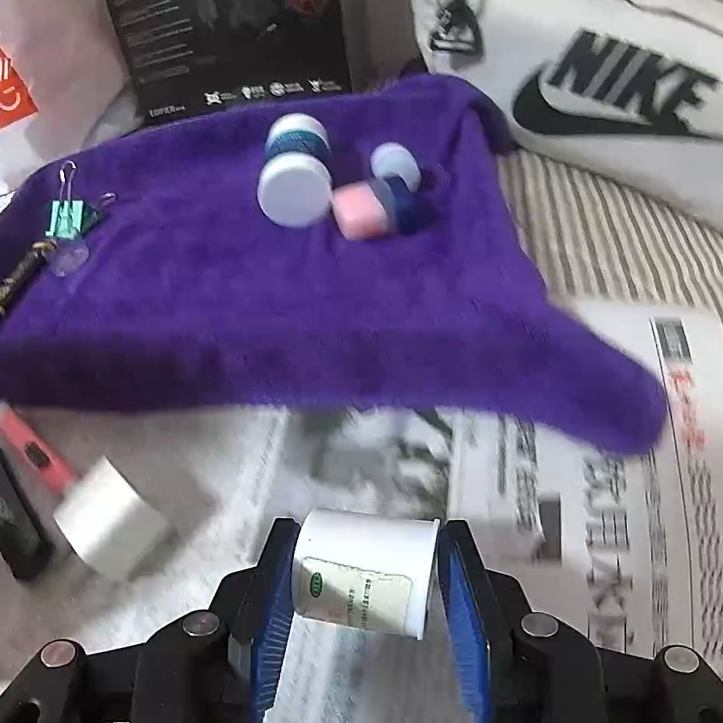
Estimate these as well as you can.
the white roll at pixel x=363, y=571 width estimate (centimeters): 3.1
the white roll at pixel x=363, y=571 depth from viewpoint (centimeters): 10.1
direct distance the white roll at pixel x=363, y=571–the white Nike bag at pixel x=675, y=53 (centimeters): 27.6
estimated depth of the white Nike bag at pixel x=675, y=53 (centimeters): 15.8
